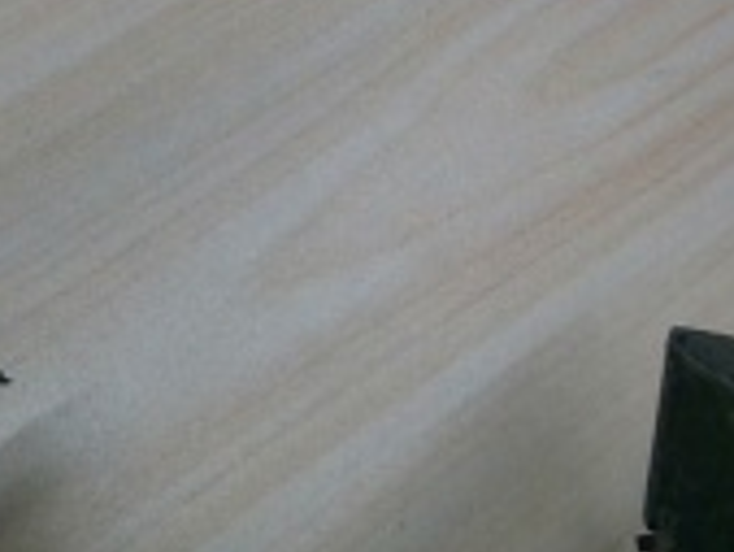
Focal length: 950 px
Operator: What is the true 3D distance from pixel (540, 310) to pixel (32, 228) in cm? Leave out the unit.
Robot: 6.6
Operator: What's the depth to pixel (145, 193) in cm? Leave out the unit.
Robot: 12.3
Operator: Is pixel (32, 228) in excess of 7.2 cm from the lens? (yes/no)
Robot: Yes.
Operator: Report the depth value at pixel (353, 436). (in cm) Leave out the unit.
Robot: 11.3
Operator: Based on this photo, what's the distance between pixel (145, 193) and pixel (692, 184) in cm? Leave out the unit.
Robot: 7.5
